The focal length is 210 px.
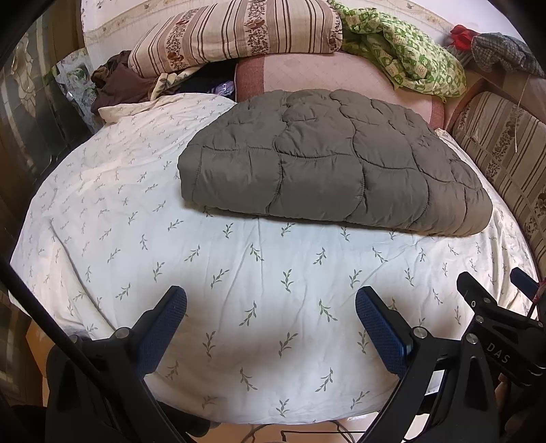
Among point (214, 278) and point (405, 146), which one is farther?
point (405, 146)

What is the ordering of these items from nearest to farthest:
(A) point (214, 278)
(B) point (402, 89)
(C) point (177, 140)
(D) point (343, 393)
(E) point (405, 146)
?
(D) point (343, 393) < (A) point (214, 278) < (E) point (405, 146) < (C) point (177, 140) < (B) point (402, 89)

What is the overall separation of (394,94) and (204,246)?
74.8cm

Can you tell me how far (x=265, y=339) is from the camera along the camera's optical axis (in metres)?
0.18

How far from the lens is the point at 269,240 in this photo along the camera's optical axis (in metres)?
0.26

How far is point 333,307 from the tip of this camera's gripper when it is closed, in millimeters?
109

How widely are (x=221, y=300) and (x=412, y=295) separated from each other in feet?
0.74

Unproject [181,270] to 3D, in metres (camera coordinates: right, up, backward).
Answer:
(-0.107, -0.050, -0.229)

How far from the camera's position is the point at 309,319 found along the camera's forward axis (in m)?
0.20

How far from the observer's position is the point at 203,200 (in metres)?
0.26

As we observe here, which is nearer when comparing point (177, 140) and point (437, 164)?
point (437, 164)

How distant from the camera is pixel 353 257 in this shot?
0.24 metres

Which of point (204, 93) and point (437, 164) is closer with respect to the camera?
point (437, 164)

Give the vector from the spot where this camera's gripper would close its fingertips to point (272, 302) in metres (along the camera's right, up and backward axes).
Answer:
(0.000, -0.041, -0.078)

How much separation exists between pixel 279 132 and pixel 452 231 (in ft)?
1.01

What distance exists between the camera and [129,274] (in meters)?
0.21

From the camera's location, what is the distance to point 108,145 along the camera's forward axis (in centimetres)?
45.5

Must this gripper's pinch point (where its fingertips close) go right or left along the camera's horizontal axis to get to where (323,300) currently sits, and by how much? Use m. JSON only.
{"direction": "right", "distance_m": 0.055}

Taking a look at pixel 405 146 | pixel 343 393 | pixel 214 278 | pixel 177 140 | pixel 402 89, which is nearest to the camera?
pixel 343 393

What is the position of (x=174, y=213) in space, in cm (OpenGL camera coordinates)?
(-14.3, 2.2, -28.5)

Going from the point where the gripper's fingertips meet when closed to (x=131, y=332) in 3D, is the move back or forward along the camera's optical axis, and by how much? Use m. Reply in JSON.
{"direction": "back", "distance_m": 0.068}

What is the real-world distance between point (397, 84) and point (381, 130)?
485mm

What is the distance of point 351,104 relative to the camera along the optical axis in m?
0.32

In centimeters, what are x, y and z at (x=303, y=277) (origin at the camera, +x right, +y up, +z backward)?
(3.5, -5.4, -22.7)

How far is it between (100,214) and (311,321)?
366 mm

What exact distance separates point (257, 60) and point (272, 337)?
74.7cm

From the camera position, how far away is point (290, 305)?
0.21 m
